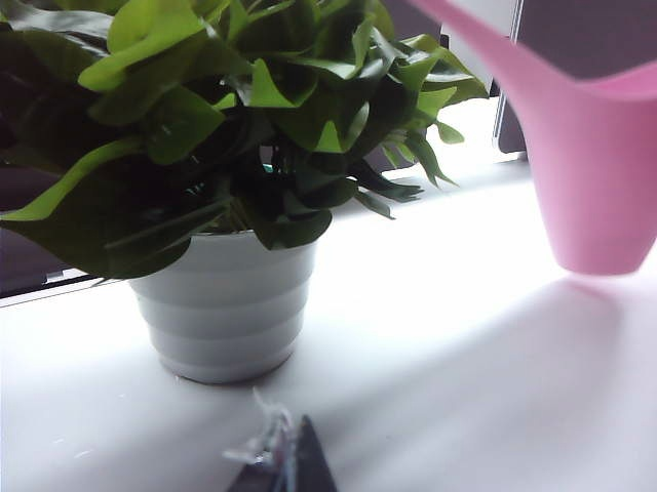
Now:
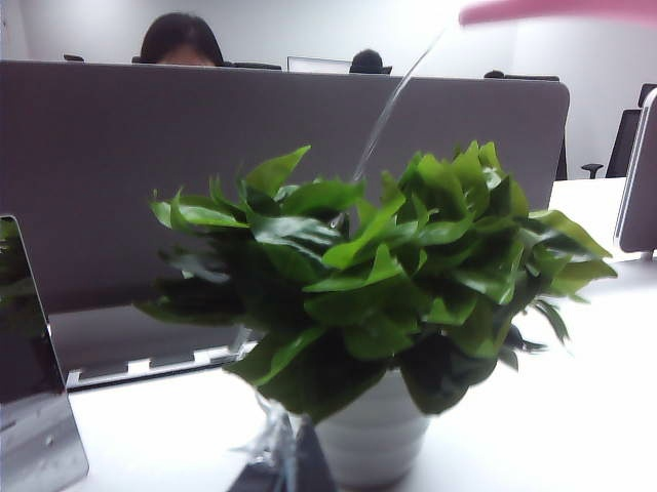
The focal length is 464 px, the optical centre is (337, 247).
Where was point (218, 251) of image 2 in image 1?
out of view
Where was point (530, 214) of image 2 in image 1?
[397, 40]
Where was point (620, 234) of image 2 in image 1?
[498, 134]
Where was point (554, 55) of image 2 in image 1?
out of view
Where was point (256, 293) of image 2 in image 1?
[25, 109]
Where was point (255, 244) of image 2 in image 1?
[13, 36]
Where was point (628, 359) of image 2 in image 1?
[507, 239]
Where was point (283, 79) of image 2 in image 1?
out of view
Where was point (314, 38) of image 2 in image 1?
out of view
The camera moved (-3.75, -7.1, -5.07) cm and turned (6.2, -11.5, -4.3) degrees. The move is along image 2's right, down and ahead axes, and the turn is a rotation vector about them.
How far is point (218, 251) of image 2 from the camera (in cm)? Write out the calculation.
Match in image 1: out of view, so can't triangulate
Estimated depth ≈ 28.5 cm
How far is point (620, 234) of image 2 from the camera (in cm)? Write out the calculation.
Match in image 1: (498, 134)
Lens distortion: small
With the camera's turn undone = (498, 134) rotated by (-6.2, 11.5, 4.3) degrees = (614, 195)
Disparity in y = 195 - 234 = -39 px
Pixels from centre = 195 - 247 = -52 px
Depth = (focal length × move down - pixels from centre × move ahead) / disparity = (464 × (-7.1) - (-52) × (-5.07)) / (-39) = (-3294.4 - 263.64) / (-39) = -3558.04 / (-39) = 91.2 cm
